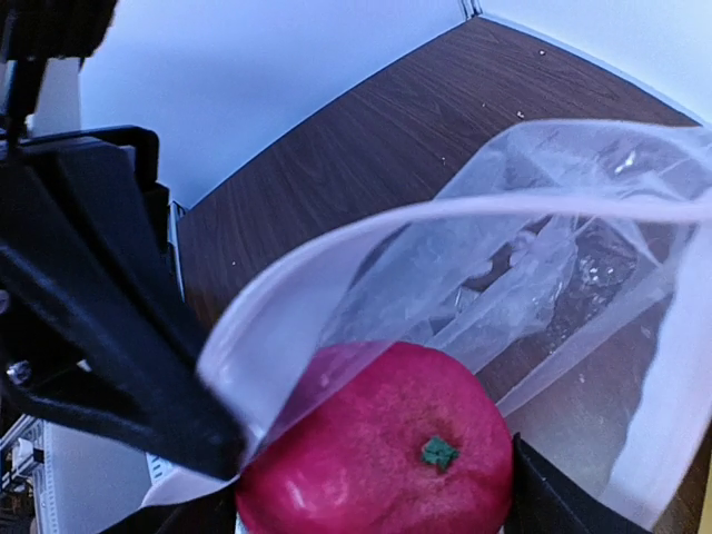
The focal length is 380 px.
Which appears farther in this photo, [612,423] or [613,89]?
[613,89]

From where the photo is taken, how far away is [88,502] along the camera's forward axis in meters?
0.407

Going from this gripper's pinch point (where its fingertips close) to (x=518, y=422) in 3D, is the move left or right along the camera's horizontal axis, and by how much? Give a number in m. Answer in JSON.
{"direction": "right", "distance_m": 0.128}

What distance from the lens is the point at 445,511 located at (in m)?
0.063

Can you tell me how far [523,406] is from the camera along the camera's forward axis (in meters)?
0.279

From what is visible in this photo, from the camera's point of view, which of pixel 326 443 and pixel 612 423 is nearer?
pixel 326 443

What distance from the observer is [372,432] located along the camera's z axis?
0.068 metres

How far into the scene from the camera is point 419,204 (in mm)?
427

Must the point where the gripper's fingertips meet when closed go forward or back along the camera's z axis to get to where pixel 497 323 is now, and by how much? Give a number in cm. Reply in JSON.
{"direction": "forward", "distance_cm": 23.3}

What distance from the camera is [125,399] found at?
6.3 cm

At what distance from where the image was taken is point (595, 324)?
0.284m

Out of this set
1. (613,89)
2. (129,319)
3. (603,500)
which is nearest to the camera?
(129,319)

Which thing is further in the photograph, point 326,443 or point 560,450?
point 560,450

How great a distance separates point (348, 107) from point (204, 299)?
1.241 feet

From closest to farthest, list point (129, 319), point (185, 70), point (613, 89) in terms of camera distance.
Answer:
point (129, 319) → point (613, 89) → point (185, 70)

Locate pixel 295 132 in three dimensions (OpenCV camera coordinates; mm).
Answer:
(-113, -225, 614)

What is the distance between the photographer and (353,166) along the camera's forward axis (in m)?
0.506

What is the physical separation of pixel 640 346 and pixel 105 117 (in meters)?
0.780

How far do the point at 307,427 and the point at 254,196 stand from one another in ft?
1.786

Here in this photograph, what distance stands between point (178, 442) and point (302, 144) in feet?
1.912

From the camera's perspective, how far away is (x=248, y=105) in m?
0.600

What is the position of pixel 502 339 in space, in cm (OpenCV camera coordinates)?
(12.6, 6.7, 31.7)

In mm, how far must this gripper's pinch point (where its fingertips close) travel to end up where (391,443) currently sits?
32

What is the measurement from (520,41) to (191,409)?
0.667 metres

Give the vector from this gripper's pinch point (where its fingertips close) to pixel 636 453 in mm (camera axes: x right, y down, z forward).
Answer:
(217, 95, 126)

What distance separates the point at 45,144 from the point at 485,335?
1.096ft

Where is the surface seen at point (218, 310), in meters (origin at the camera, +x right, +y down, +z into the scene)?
(-0.191, 0.062, 0.477)
